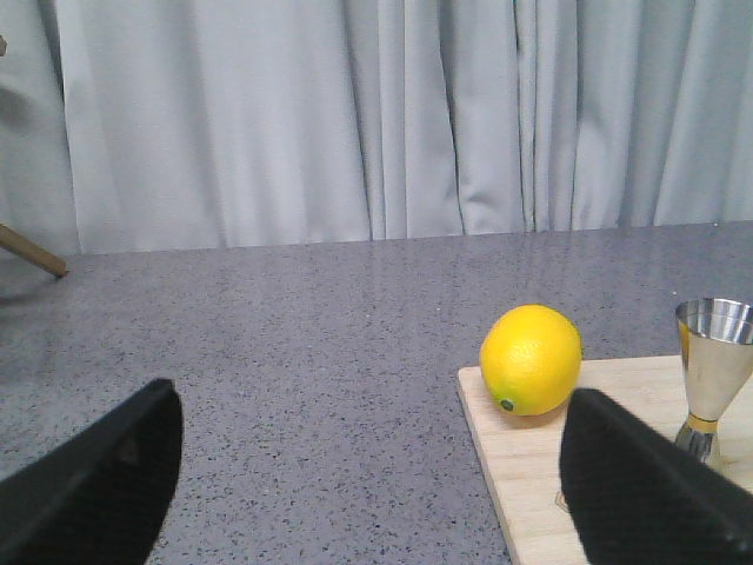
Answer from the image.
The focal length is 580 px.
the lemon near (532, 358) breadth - 68 mm
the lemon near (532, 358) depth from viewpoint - 380 mm
